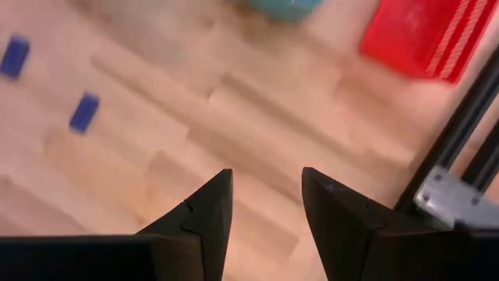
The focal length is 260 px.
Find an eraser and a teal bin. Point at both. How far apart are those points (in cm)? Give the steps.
Eraser: at (87, 108), depth ~ 32.2 cm
Teal bin: at (291, 12), depth ~ 30.6 cm
Gap in the image plane ~ 28.0 cm
Depth gap = 32.2 - 30.6 = 1.6 cm
Distance = sqrt(gap in the image plane**2 + depth gap**2) = sqrt(28.0**2 + 1.6**2) = 28.0 cm
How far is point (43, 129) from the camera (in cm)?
32.4
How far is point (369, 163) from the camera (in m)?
0.329
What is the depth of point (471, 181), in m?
0.318
